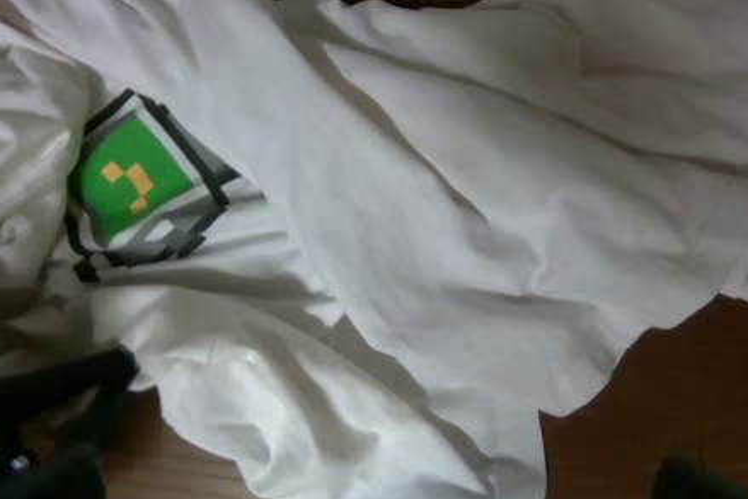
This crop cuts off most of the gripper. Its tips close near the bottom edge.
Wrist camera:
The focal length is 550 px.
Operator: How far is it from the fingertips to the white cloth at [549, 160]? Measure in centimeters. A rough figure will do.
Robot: The white cloth at [549, 160] is 19 cm away.
